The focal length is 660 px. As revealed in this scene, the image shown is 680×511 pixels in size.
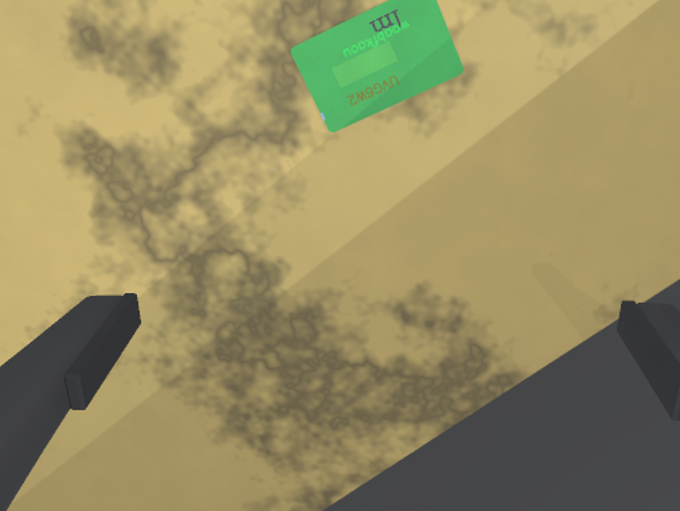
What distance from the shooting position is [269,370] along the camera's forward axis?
0.459 meters

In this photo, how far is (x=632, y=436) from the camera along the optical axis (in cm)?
72.1

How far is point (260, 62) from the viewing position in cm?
37.5

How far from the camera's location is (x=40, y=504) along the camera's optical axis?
1.706ft

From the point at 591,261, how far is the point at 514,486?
472 mm

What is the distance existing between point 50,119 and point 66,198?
0.050 m

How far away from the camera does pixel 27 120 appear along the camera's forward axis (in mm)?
398

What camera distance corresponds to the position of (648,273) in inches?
16.24

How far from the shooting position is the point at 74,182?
41.2cm

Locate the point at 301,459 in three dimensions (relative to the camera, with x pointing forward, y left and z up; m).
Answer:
(0.488, 0.028, -0.149)

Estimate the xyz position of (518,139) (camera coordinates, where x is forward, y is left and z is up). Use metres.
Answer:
(0.383, -0.106, 0.069)

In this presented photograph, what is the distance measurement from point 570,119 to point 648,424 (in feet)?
1.567

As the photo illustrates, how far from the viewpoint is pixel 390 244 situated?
41.5 centimetres

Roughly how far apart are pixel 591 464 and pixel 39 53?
67.3 cm
